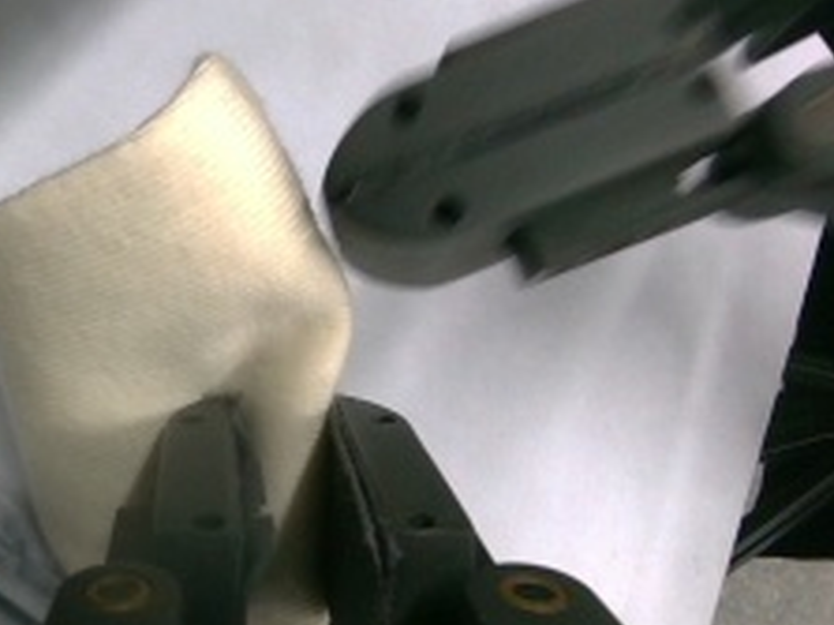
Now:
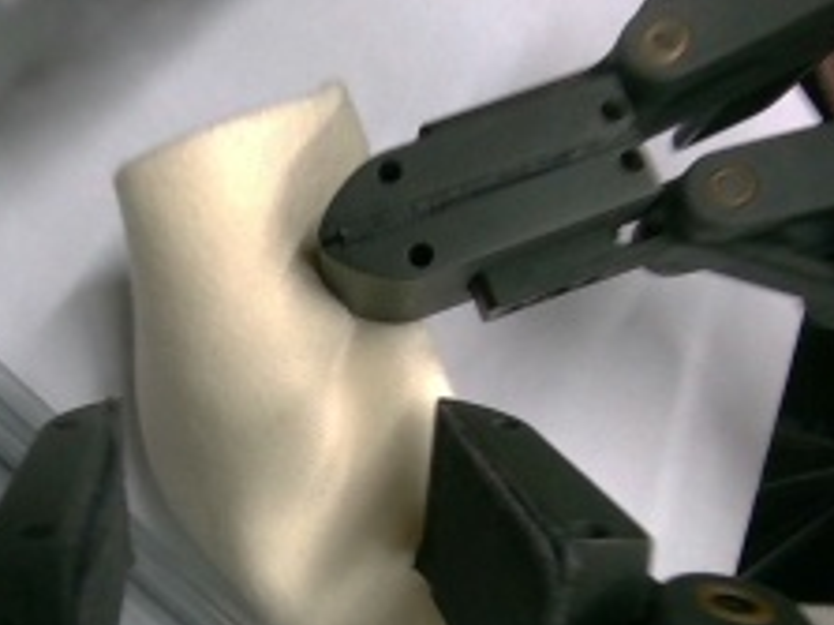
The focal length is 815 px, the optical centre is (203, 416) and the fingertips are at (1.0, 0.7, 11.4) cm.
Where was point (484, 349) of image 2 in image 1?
[473, 339]
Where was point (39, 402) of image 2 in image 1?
out of view
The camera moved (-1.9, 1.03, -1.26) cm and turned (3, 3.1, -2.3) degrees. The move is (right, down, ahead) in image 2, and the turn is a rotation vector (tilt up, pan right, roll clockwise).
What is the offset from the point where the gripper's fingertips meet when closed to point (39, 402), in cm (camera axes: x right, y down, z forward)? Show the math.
Match in image 1: out of view, so can't triangulate
Depth ~ 11.9 cm
Right of the camera = (x - centre x) * depth / focal length = (39 - 203) * 11.9 / 815 = -2.4 cm
Down from the camera = (y - centre y) * depth / focal length = (402 - 416) * 11.9 / 815 = -0.2 cm
Offset = (right, down, depth) - fingertips = (-2.4, -0.2, 11.9) - (1.0, 0.7, 11.4) = (-3.4, -0.9, 0.5) cm
If I closed now, would that point be between the fingertips? maybe
